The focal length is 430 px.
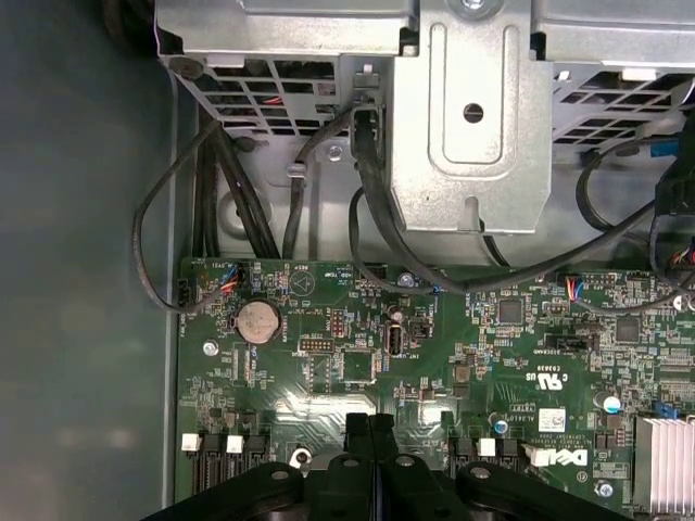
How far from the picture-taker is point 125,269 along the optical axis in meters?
0.16

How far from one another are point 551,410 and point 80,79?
236mm

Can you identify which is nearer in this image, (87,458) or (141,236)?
(87,458)

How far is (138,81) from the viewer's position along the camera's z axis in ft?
0.56

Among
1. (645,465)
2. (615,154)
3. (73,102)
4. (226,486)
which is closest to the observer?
(226,486)

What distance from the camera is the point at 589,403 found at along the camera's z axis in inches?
8.25

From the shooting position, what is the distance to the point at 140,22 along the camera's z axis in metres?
0.15

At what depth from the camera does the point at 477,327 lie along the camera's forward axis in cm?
21.0

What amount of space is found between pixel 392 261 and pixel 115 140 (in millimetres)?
131

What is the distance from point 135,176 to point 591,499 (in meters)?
0.26

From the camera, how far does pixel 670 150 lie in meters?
0.20

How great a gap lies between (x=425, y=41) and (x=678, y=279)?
17.3 centimetres

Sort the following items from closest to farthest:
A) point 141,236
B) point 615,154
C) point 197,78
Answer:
1. point 197,78
2. point 141,236
3. point 615,154

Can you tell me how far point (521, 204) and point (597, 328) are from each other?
0.379ft

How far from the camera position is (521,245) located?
0.731 feet

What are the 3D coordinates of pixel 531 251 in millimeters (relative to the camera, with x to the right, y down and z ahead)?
(97, -7, 223)

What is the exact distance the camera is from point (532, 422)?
210mm

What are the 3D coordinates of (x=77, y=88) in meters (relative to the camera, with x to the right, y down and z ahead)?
(-0.081, -0.054, 0.130)

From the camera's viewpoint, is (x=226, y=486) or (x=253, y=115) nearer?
(x=226, y=486)

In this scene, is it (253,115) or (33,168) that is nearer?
(33,168)

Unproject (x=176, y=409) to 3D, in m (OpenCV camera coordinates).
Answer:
(-0.083, 0.071, 0.211)

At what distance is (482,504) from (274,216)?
0.542 feet

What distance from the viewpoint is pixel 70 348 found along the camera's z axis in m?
0.13
